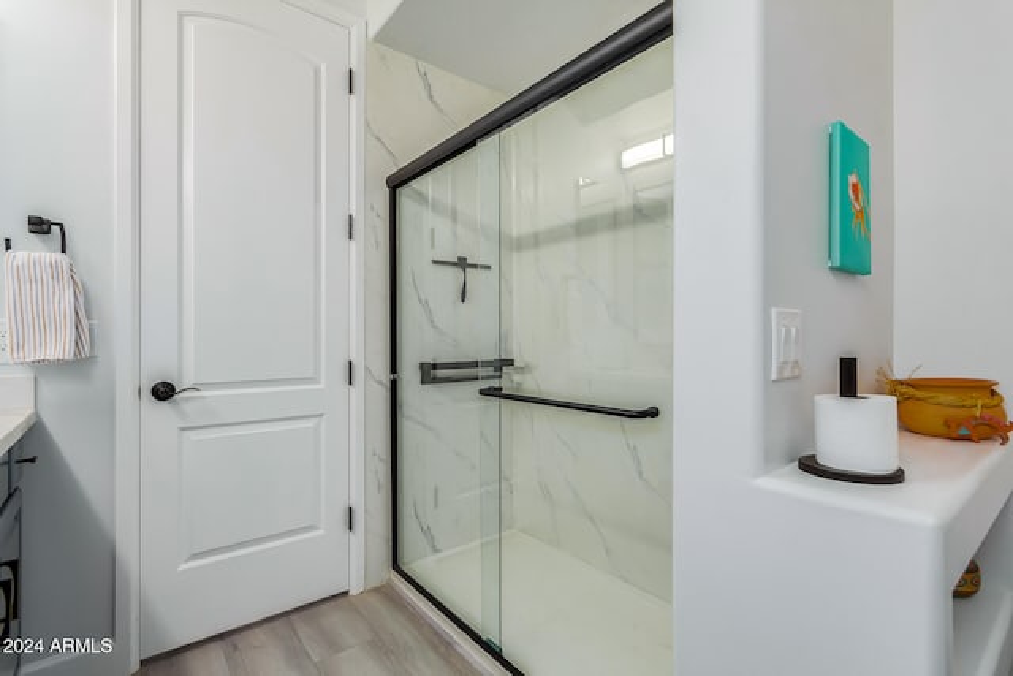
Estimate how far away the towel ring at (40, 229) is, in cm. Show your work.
Endpoints: (3, 240), (67, 243)
Actual size ≈ 19.9 cm
Apparent size = √((67 − 3)² + (243 − 240)²) = 64 px
Focal length ≈ 470 px
Distance = focal length × actual size / apparent size = 470 × 19.9 / 64 = 146.1 cm
